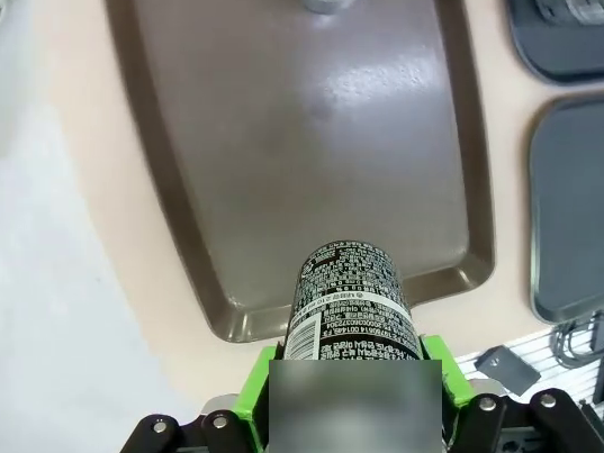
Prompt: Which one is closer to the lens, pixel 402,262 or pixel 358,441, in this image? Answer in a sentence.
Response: I'd say pixel 358,441.

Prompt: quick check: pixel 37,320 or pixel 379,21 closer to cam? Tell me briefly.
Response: Going with pixel 379,21.

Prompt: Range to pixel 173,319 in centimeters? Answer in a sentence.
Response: Pixel 173,319 sits about 41.9 cm away.

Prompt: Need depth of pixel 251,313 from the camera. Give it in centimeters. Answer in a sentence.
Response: It's about 41.0 cm away.

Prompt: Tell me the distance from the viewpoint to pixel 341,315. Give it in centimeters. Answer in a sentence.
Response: The depth is 12.4 cm.

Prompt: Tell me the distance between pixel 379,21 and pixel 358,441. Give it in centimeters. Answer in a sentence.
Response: I'd say 31.7 cm.

